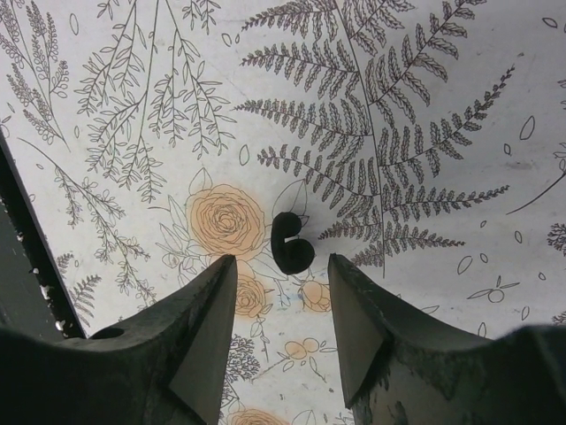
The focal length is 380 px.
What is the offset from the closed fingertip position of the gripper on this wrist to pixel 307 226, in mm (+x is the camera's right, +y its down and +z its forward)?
(11, -14, 24)

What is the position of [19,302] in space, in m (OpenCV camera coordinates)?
(-0.170, 0.058, 0.244)

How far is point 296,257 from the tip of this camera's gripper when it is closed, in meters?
0.017

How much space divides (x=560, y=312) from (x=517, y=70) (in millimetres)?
104

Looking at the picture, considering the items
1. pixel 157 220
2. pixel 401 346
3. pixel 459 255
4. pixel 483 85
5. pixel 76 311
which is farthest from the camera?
pixel 76 311

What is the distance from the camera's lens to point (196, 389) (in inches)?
3.24

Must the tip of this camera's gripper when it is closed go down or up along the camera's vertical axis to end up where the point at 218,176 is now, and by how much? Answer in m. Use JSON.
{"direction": "up", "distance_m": 0.036}

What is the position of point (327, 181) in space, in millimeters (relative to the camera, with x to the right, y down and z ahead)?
(19, -13, 163)

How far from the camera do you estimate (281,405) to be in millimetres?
227

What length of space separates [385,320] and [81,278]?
0.656ft

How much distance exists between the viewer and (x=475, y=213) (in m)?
0.153

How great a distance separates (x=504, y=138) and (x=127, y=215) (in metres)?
0.173

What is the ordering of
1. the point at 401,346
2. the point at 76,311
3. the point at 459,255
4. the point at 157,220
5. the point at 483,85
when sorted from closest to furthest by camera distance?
the point at 401,346, the point at 483,85, the point at 459,255, the point at 157,220, the point at 76,311

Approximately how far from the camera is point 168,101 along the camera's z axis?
0.165 m

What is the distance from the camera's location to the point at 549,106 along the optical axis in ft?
0.433

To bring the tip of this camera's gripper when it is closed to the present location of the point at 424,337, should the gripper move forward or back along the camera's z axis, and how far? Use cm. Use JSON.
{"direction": "back", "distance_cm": 8.0}

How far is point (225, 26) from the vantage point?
0.147m

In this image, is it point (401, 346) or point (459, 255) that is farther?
point (459, 255)

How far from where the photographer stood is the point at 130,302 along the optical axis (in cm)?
22.1

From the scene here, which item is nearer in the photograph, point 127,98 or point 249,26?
point 249,26

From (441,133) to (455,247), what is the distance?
50 millimetres

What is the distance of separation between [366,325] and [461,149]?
0.094m

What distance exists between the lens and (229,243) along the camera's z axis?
0.615 feet

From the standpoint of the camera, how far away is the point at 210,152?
6.70 inches

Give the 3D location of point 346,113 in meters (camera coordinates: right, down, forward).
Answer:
(0.025, -0.038, 0.149)

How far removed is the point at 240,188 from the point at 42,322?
17.7 cm

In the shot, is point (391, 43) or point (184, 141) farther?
point (184, 141)
